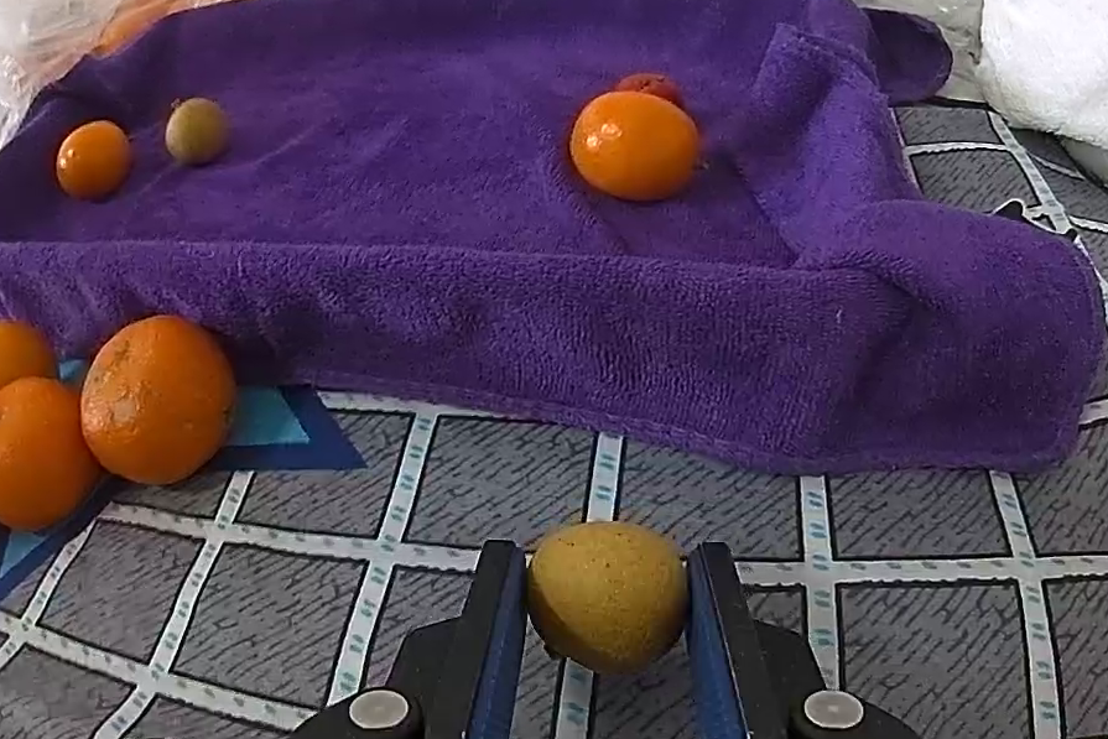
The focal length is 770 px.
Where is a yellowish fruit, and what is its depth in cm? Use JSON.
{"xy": [608, 598], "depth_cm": 10.6}
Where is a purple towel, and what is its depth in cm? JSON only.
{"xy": [467, 274], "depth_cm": 15.2}
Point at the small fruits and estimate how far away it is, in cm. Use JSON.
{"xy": [95, 156], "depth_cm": 24.5}
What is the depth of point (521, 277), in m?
0.149
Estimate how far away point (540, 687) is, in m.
0.126
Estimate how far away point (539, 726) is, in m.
0.121
